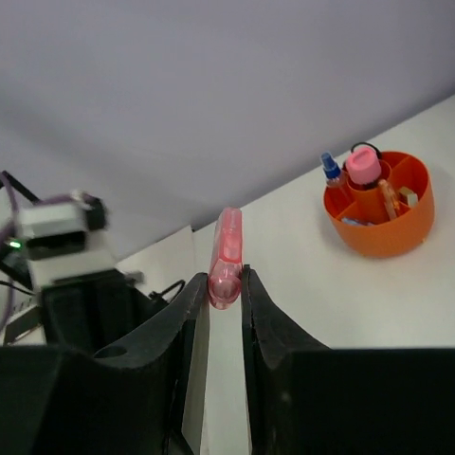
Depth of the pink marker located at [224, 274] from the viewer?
6 in

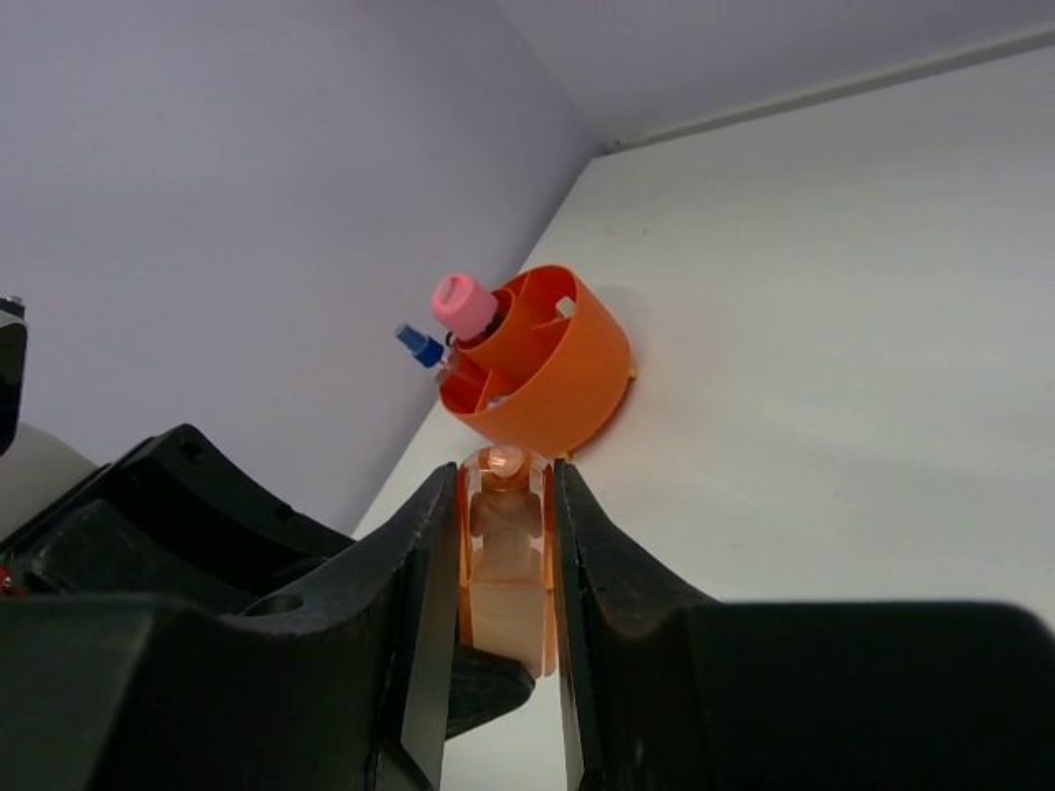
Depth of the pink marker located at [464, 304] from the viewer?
19 in

